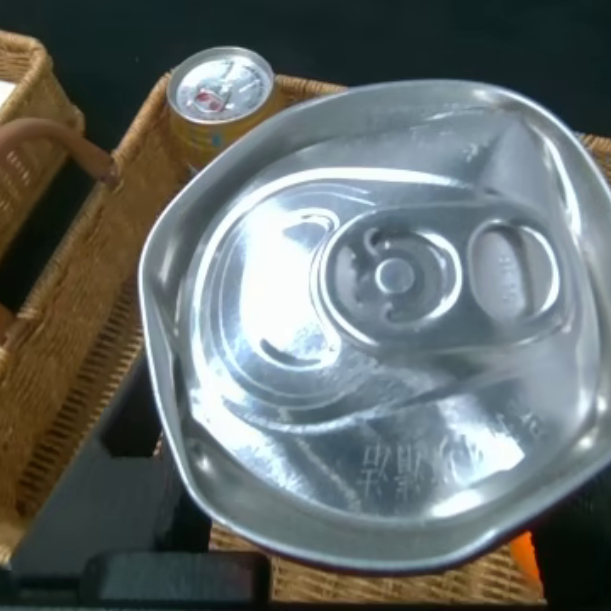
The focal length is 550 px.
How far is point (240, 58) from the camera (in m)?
0.312
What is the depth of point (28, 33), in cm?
48.4
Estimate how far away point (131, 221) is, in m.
0.346
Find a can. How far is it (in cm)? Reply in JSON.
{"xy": [221, 92], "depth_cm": 30.7}
